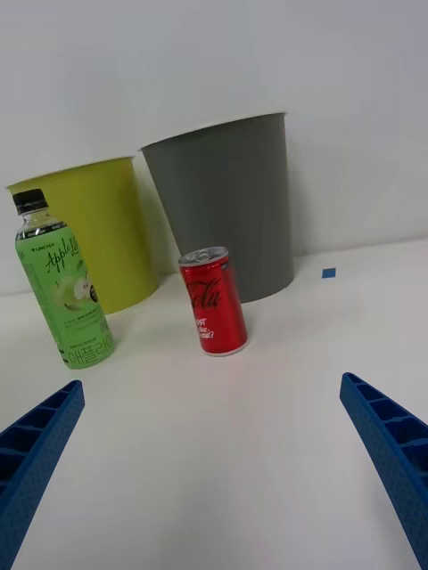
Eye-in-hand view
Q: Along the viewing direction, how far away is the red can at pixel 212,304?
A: about 34.5 cm
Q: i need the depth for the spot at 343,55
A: about 49.5 cm
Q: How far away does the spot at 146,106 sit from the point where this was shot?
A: about 58.6 cm
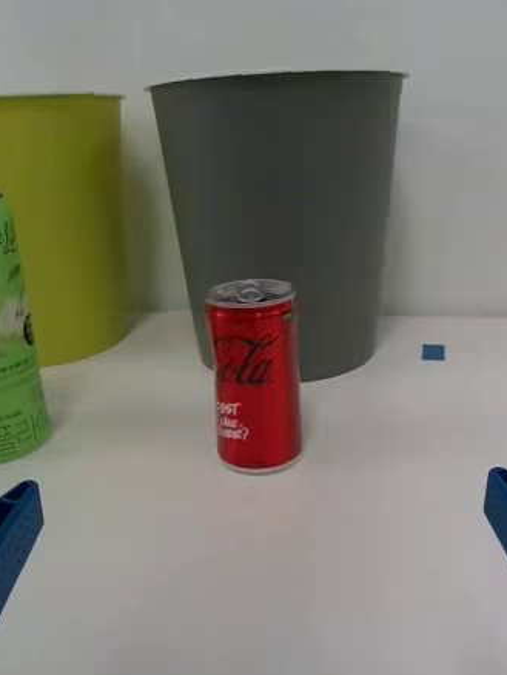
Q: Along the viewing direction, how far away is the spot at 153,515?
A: about 32.7 cm
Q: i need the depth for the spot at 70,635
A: about 25.3 cm
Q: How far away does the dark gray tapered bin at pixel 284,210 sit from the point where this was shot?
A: about 42.6 cm
